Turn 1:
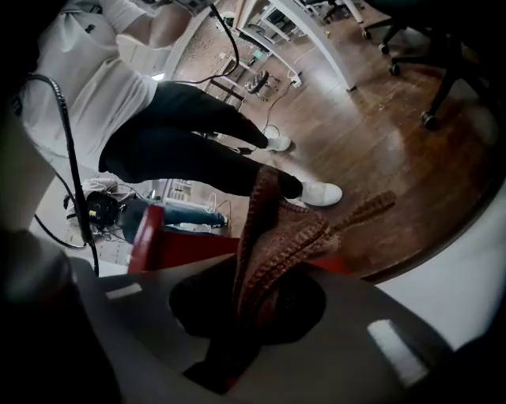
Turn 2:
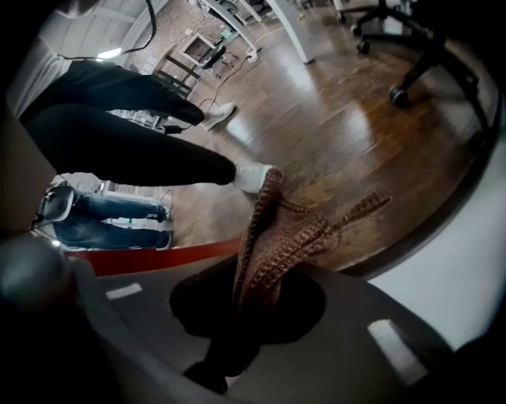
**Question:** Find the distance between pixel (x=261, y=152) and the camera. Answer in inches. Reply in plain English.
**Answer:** The distance from the camera to pixel (x=261, y=152) is 17.1 inches.

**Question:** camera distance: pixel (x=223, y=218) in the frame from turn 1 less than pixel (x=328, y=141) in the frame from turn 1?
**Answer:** No

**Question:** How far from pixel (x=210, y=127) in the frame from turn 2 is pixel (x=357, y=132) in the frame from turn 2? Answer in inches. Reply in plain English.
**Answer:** The real-world distance between pixel (x=357, y=132) in the frame from turn 2 and pixel (x=210, y=127) in the frame from turn 2 is approximately 28.9 inches.

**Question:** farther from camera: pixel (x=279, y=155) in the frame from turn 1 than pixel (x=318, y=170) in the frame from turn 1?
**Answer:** Yes

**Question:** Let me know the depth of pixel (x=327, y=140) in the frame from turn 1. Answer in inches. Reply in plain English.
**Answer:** In camera coordinates, pixel (x=327, y=140) in the frame from turn 1 has a depth of 19.2 inches.

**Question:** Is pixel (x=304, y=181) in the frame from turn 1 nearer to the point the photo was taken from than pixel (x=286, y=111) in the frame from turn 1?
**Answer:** Yes

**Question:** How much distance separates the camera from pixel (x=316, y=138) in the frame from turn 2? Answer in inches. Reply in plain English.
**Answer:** The distance between the lens and pixel (x=316, y=138) in the frame from turn 2 is 12.7 inches.

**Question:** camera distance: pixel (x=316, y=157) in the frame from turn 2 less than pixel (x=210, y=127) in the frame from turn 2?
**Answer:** Yes

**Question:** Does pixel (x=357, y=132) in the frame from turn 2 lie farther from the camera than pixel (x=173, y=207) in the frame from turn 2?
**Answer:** No

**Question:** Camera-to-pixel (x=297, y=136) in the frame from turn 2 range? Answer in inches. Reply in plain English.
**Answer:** The picture puts pixel (x=297, y=136) in the frame from turn 2 at a depth of 14.1 inches.

